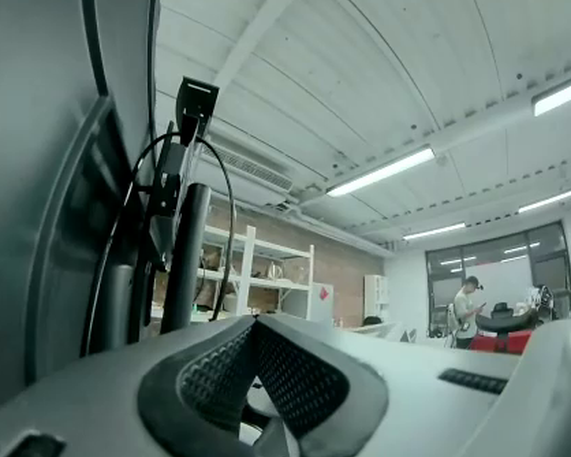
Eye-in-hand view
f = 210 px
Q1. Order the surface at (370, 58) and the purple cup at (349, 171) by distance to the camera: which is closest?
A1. Can't see any purple cup.

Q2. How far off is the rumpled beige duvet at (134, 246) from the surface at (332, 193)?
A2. Not found.

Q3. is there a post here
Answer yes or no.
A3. Yes.

